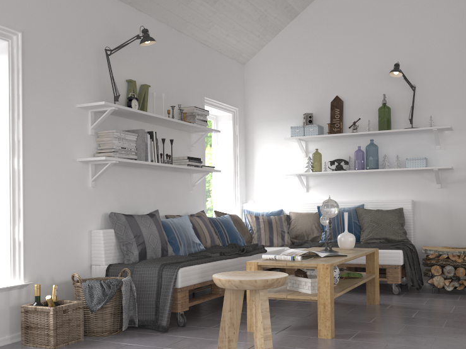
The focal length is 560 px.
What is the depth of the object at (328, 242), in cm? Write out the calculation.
Edge pixels: (324, 214), (329, 251)
True size ≈ 32.0 cm
Apparent size = sqrt((329 - 324)^2 + (251 - 214)^2) = 37 px
Depth = focal length * true size / apparent size = 560 * 32.0 / 37 = 484.3 cm
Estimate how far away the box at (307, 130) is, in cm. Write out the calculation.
Edge pixels: (290, 131), (323, 129)
True size ≈ 38.4 cm
Apparent size = sqrt((323 - 290)^2 + (131 - 129)^2) = 33 px
Depth = focal length * true size / apparent size = 560 * 38.4 / 33 = 651.6 cm
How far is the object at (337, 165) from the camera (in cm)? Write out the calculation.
Edge pixels: (329, 164), (349, 163)
True size ≈ 22.2 cm
Apparent size = sqrt((349 - 329)^2 + (164 - 163)^2) = 20 px
Depth = focal length * true size / apparent size = 560 * 22.2 / 20 = 621.6 cm
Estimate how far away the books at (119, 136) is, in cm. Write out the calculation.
Edge pixels: (98, 135), (137, 136)
True size ≈ 31.3 cm
Apparent size = sqrt((137 - 98)^2 + (136 - 135)^2) = 39 px
Depth = focal length * true size / apparent size = 560 * 31.3 / 39 = 449.4 cm
